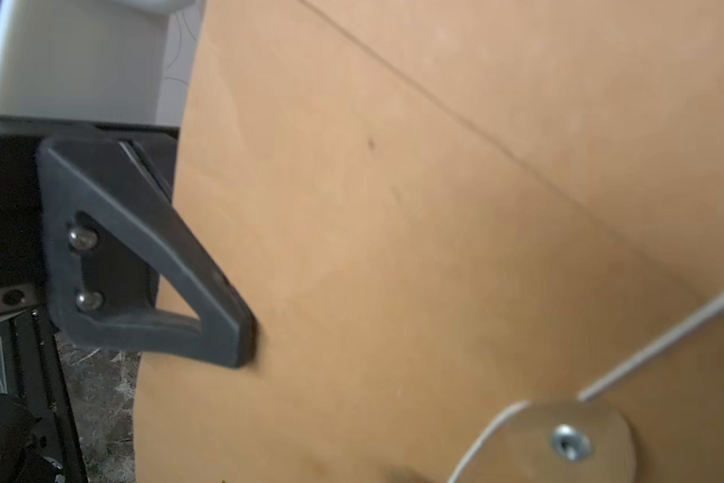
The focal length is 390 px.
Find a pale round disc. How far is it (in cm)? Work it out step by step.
Pixel: (594, 479)
Endpoints: (512, 455), (633, 446)
Apparent size = √((633 − 512)² + (455 − 446)²) = 121 px
Real size ≈ 2.1 cm
Distance = focal length × real size / apparent size = 390 × 2.1 / 121 = 6.8 cm
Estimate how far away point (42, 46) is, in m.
0.114
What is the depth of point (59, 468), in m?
0.447
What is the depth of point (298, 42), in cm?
7.5
